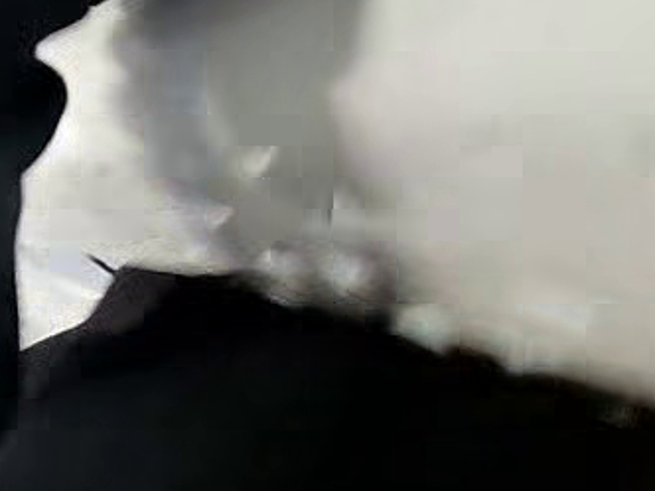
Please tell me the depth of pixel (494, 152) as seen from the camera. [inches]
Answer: 3.8 in
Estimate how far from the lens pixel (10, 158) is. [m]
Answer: 0.060 m
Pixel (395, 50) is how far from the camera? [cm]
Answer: 9.5 cm
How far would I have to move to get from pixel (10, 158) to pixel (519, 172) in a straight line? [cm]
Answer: 6.8 cm
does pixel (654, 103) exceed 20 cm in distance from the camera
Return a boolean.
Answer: false
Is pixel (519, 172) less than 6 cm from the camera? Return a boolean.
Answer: false
